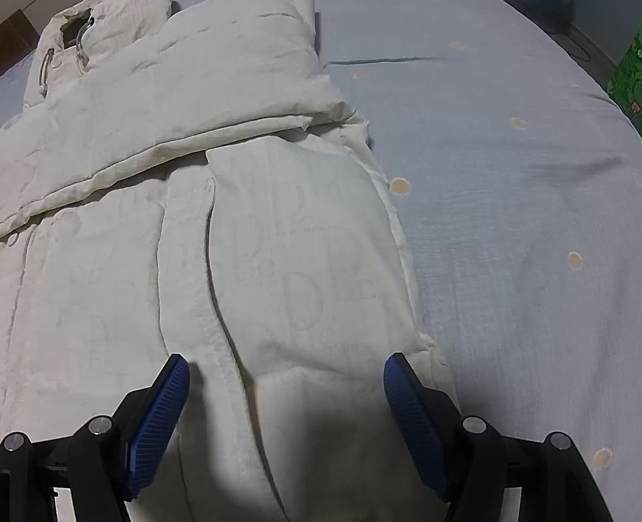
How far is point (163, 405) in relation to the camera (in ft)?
0.277

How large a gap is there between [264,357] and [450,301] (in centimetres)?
9.2

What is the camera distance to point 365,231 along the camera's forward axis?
0.138 metres

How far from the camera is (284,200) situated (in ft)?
0.485

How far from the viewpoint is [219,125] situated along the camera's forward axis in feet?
0.572

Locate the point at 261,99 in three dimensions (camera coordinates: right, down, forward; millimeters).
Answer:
(-34, -98, 178)

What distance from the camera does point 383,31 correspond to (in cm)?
25.9

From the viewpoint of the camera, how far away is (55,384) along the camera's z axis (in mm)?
120

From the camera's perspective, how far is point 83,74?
27.6 centimetres

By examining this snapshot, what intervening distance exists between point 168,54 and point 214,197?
14.8 centimetres

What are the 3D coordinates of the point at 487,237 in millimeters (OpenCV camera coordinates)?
(91, -14, 161)

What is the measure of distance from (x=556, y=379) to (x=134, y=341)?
206 mm

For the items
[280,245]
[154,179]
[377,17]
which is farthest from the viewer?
[377,17]

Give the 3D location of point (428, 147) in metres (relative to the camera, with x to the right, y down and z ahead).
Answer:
(0.069, -0.072, 0.190)

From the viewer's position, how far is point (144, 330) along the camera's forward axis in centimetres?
12.8

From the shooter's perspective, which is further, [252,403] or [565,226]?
[565,226]

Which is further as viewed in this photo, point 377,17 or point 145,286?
point 377,17

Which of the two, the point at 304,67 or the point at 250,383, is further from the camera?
the point at 304,67

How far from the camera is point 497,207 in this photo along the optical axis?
0.550 feet

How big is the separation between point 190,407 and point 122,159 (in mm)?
163

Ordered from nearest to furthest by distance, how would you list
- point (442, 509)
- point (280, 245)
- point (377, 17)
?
point (442, 509) < point (280, 245) < point (377, 17)

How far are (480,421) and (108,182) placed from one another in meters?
0.240

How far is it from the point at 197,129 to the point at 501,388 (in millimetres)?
216
